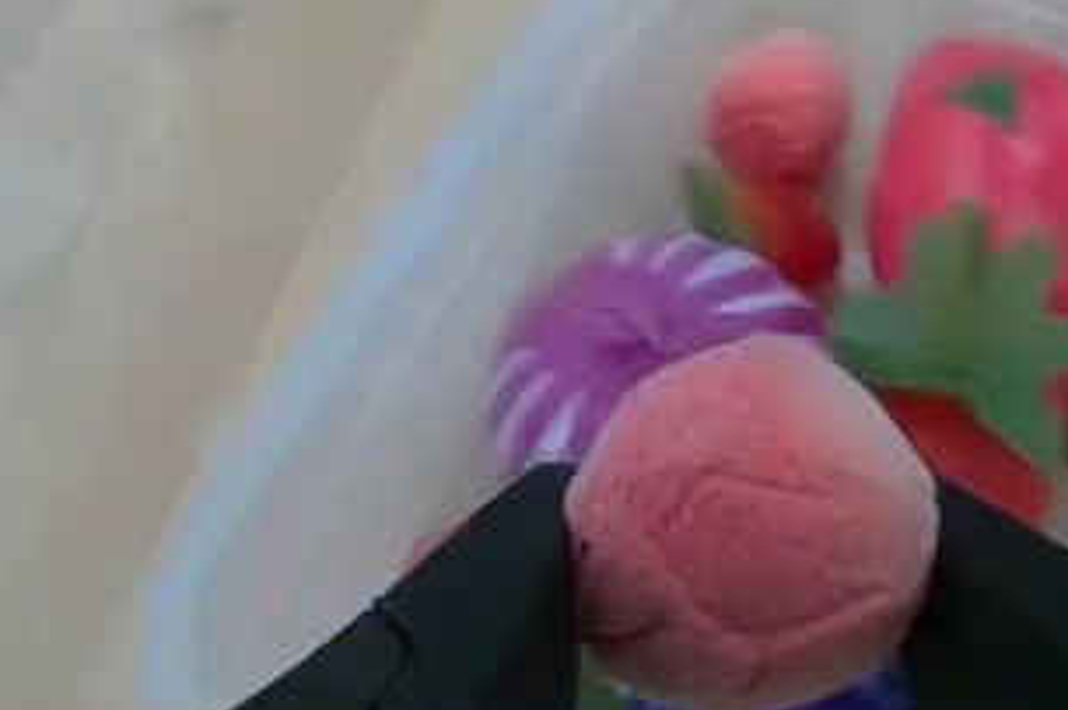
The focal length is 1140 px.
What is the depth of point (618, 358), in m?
0.162
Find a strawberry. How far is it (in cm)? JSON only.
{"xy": [1024, 250], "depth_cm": 15.5}
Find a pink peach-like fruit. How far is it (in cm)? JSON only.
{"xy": [751, 526], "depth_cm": 8.8}
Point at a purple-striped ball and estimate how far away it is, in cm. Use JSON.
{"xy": [621, 337], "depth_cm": 16.4}
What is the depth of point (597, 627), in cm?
9.2
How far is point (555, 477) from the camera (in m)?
0.103
